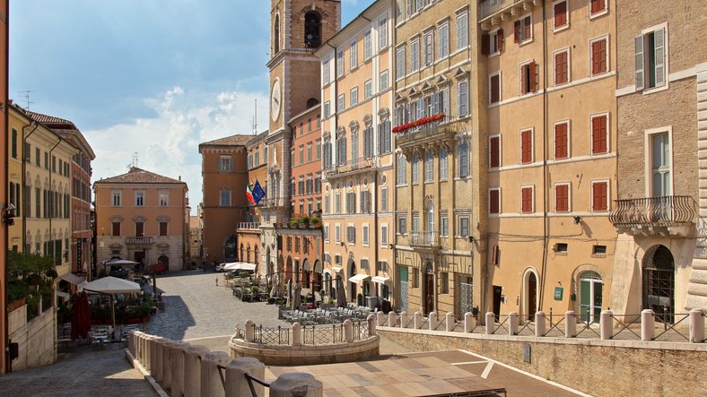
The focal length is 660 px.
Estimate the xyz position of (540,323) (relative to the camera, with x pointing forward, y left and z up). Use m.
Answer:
(22.24, -6.37, -4.27)

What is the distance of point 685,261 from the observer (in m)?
20.3

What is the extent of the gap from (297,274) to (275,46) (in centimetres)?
2315

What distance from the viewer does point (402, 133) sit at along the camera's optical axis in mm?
37389

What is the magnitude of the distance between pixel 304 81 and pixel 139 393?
167ft

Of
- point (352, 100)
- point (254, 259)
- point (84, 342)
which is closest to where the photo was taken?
point (84, 342)

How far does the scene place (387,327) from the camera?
100 ft

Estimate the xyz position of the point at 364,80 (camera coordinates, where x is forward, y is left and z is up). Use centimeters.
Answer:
(4327, -74, 768)

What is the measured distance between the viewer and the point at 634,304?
71.6 ft

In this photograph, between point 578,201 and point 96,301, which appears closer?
point 578,201

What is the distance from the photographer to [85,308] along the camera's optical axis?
94.9ft

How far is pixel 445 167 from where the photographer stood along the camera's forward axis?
32913 mm

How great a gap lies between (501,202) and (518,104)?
4273mm

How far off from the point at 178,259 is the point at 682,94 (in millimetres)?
68222

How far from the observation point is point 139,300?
41.1 metres

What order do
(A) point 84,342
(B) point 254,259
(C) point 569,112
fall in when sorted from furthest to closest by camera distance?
(B) point 254,259
(A) point 84,342
(C) point 569,112

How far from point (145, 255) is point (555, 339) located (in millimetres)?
65363

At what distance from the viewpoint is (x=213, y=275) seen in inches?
2887

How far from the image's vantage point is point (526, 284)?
2749cm

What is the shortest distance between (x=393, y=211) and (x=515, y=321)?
1590 cm

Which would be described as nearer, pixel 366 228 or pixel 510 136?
pixel 510 136

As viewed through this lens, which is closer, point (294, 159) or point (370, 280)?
point (370, 280)

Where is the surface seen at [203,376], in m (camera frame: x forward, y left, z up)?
(8.30, 1.88, -2.23)
